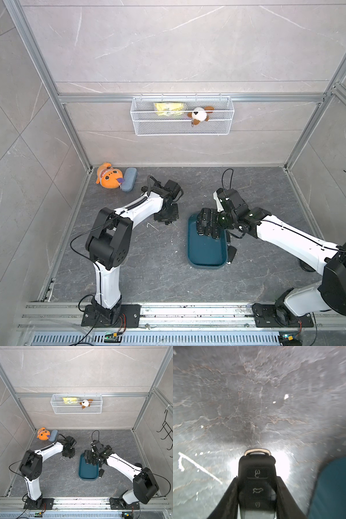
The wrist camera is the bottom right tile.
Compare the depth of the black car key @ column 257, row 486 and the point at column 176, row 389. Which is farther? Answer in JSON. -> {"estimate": "point at column 176, row 389"}
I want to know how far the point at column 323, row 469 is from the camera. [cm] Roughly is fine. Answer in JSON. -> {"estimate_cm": 15}
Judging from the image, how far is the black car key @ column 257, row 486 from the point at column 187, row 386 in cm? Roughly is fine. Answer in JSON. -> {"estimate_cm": 12}
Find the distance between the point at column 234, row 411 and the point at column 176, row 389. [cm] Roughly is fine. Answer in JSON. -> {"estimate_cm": 7}
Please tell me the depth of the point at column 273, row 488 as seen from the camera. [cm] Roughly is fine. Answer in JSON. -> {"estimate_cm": 8}
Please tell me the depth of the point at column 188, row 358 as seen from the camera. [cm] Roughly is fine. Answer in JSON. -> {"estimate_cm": 10}
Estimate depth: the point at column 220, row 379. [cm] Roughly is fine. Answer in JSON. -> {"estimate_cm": 11}
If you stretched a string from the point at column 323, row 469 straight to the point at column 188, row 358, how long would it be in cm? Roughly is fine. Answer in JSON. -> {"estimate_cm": 22}
